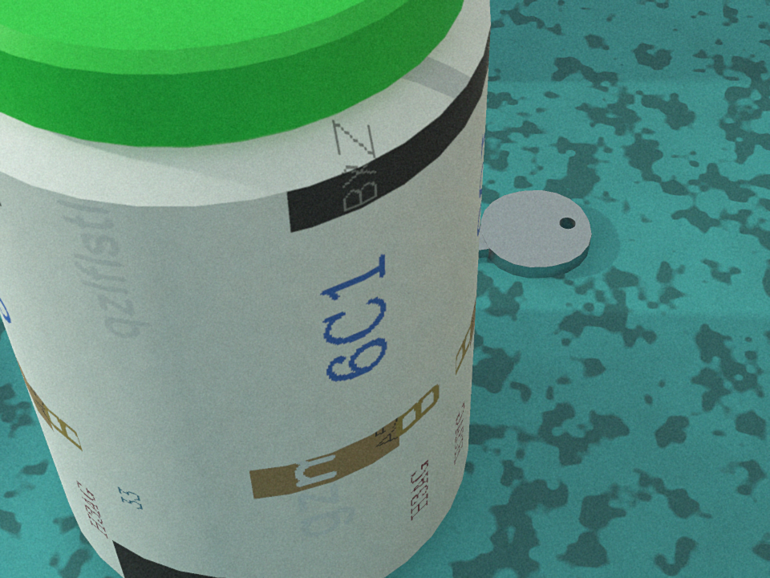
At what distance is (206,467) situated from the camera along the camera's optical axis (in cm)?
20.0

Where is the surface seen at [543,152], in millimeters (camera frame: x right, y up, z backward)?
(42, 36, -331)

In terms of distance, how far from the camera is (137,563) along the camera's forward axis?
0.760 ft

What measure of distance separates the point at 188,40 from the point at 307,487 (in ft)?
0.283

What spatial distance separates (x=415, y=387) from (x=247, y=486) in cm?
3.1

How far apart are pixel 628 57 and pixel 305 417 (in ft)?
0.663

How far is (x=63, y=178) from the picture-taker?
0.160 m

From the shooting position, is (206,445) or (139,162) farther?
(206,445)

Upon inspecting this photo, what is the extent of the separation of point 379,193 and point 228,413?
4.4 centimetres

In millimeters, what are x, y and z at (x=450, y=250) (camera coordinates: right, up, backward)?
(10, 6, -193)

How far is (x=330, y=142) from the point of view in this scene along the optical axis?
16.1cm

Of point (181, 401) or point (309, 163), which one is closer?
point (309, 163)

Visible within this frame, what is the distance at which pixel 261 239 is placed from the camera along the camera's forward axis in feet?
0.538

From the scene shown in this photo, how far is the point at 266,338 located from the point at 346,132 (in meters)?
0.034

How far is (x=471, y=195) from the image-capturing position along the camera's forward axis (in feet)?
0.637

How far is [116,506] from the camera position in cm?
21.9

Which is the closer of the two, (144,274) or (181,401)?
(144,274)

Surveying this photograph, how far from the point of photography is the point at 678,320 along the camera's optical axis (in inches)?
11.46

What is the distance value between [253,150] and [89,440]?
2.78 inches

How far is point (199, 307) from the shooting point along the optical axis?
17.2cm

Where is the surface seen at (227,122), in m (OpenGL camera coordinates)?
(-0.019, 0.020, -0.153)
